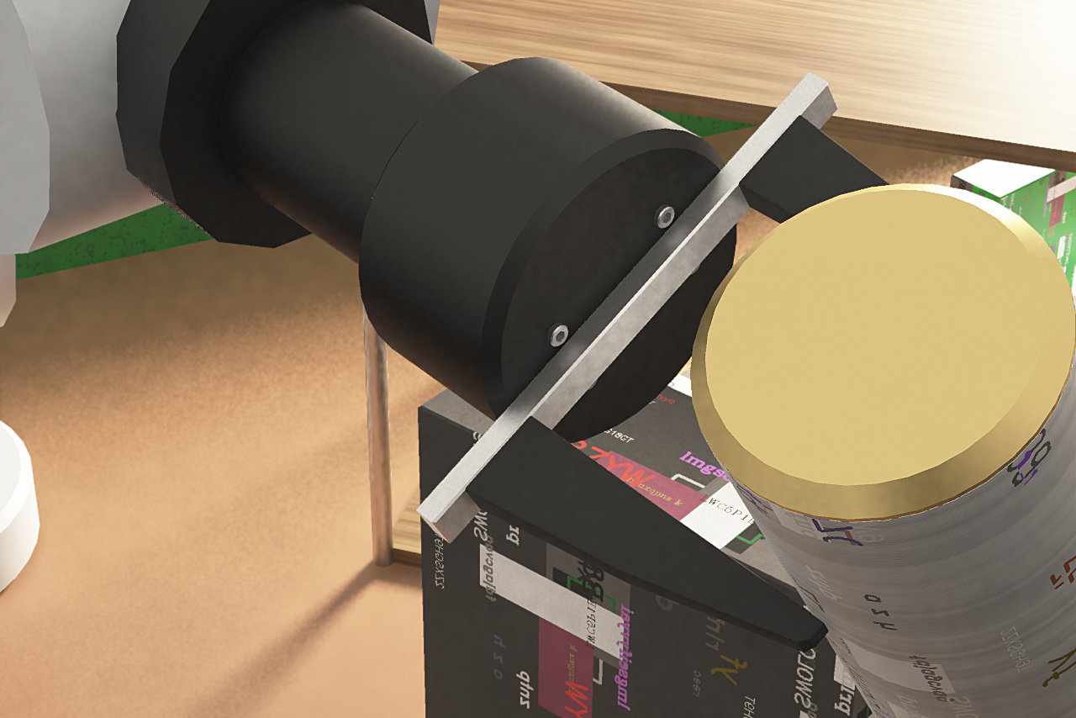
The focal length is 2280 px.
What's the camera's distance to the spot at pixel 97,450 (inches)? Tell me briefly.
From the viewpoint of this photo, the spot at pixel 97,450 is 40.5 in away.
what is distance of the spot at pixel 978,191 to the camera
Measure in inches. Tell me briefly.
The estimated depth of the spot at pixel 978,191 from the camera is 41.4 in.
what depth is the spot at pixel 116,493 at
Measure in inches. Tell me briefly.
The z-distance from the camera to the spot at pixel 116,493 is 39.5 in.
